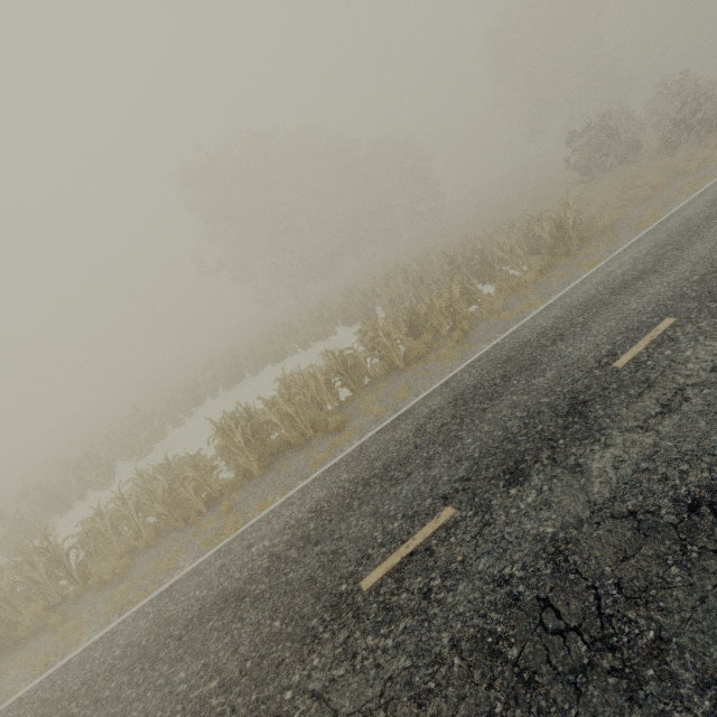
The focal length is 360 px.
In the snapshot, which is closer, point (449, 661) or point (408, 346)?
point (449, 661)

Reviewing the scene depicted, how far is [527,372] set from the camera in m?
7.87

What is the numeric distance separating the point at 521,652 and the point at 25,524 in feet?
65.2

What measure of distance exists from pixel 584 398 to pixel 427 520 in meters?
3.49

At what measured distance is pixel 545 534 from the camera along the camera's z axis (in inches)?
179

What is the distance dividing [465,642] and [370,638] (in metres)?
1.21

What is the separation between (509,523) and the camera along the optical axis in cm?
492

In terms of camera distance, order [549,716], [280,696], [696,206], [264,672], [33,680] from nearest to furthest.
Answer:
[549,716]
[280,696]
[264,672]
[33,680]
[696,206]

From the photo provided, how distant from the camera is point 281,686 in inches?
176

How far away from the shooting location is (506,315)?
1164cm

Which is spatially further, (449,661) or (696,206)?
(696,206)

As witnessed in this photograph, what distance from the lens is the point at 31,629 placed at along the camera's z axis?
8.57 meters

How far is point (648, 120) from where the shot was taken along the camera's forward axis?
3125 cm

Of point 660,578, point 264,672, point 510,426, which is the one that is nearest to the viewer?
point 660,578

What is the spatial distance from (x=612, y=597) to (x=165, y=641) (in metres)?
6.81

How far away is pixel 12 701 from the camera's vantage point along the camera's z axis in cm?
675

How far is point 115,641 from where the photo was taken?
679 cm

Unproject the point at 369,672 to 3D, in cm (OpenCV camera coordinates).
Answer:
(12, 363, 414)

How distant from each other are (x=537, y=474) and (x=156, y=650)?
6898 mm

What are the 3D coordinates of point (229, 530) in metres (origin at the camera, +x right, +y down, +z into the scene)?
(-2.94, 3.91, 8.16)

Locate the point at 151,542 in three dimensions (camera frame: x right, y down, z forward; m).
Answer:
(-5.60, 5.00, 9.72)
